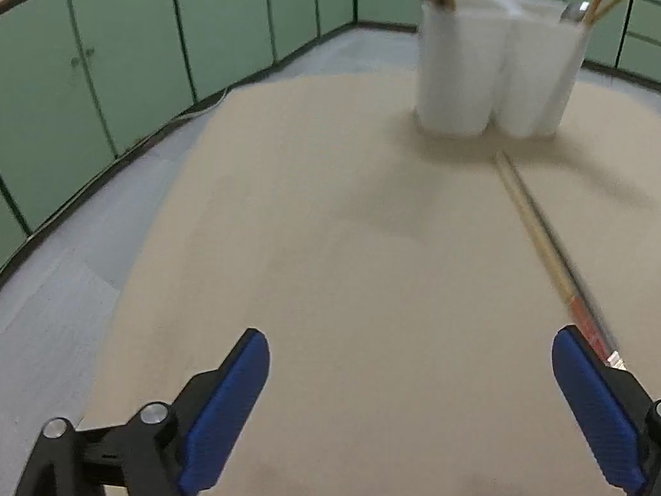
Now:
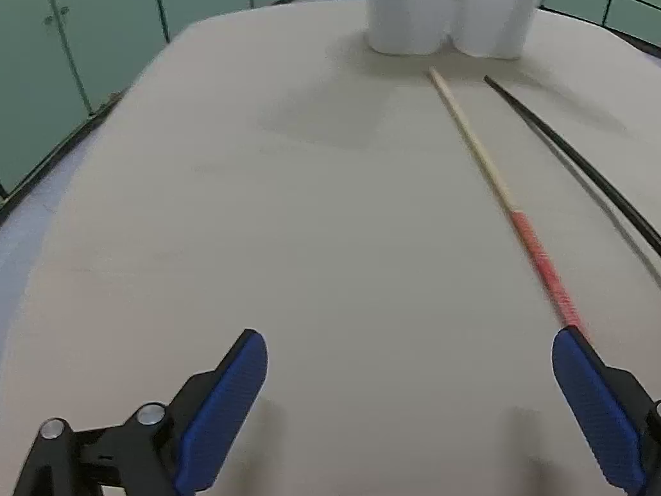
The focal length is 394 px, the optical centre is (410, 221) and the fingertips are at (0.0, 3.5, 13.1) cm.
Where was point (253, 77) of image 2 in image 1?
[314, 158]
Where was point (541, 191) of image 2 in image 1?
[584, 274]
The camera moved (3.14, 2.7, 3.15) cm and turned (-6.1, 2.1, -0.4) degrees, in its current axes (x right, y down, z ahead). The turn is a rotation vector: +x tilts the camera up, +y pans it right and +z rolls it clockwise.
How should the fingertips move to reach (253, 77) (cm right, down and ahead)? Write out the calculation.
Same point in image 1: (314, 158)
Lens distortion: too large to triangulate
Depth ≈ 28.1 cm
Right of the camera ≈ -12.5 cm
Down from the camera ≈ -11.5 cm
From the fingertips = (right, down, depth) − fingertips = (-12.5, -11.5, 28.1) − (0.0, 3.5, 13.1) = (-12.5, -15.0, 15.0) cm
If I closed now, would that point be between the fingertips? no
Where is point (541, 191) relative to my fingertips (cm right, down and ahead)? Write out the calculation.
Same point in image 1: (584, 274)
Lens distortion: too large to triangulate
Depth ≈ 21.3 cm
Right of the camera ≈ 7.4 cm
Down from the camera ≈ -1.7 cm
From the fingertips = (right, down, depth) − fingertips = (7.4, -1.7, 21.3) − (0.0, 3.5, 13.1) = (7.4, -5.2, 8.2) cm
If I closed now, would that point be between the fingertips? no
